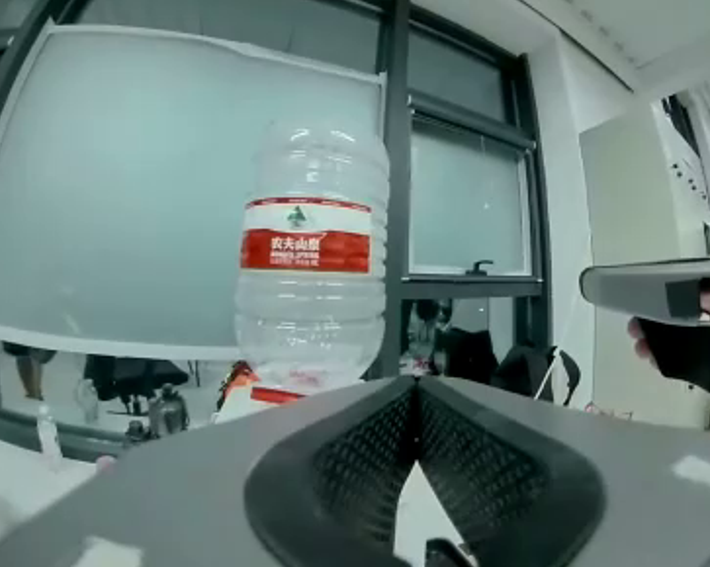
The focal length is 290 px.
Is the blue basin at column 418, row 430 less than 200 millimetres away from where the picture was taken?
Not in the image
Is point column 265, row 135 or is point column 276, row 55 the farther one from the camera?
Point column 276, row 55
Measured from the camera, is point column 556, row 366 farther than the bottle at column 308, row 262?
Yes
